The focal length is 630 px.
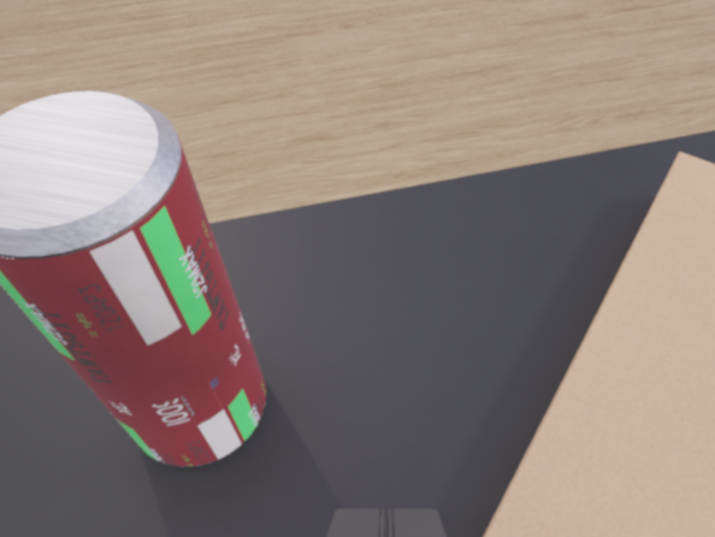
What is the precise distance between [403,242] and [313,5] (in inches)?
74.32

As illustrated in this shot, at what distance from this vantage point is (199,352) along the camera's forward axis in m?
0.18

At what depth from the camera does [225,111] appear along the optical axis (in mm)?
1696

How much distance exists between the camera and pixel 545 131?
1599 mm

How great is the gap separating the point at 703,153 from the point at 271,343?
24.6 centimetres

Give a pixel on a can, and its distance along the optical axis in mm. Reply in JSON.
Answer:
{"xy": [114, 266], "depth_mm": 142}

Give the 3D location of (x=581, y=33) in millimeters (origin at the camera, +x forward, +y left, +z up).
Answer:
(1853, -669, 701)

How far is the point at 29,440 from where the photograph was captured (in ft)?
0.81

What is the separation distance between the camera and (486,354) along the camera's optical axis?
26.0 cm

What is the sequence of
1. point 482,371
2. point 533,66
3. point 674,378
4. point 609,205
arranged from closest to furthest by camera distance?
point 674,378 < point 482,371 < point 609,205 < point 533,66

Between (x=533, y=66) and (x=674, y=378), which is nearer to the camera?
(x=674, y=378)

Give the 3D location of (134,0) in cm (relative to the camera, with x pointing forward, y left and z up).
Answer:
(204.6, 71.3, 85.6)

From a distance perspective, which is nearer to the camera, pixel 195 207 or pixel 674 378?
pixel 195 207

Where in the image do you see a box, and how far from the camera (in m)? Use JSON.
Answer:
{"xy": [679, 417], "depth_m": 0.207}

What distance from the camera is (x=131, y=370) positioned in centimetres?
17.4

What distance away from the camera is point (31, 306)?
5.96 inches

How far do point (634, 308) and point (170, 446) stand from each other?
17.6 centimetres

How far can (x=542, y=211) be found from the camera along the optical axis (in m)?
0.31

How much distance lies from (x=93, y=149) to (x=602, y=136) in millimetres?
1618
